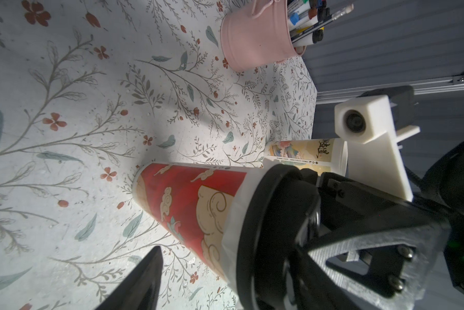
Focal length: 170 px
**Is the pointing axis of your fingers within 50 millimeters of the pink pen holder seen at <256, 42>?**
No

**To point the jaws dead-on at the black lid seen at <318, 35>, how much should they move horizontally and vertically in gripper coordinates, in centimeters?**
The gripper should go 13 centimeters right and 12 centimeters up.

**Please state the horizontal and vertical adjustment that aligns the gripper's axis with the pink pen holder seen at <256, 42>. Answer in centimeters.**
Shift 5 centimeters right and 11 centimeters up.

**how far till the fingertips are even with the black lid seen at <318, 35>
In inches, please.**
I'd say 8 inches.

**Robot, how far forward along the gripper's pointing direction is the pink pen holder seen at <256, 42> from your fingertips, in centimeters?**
25 centimeters more.

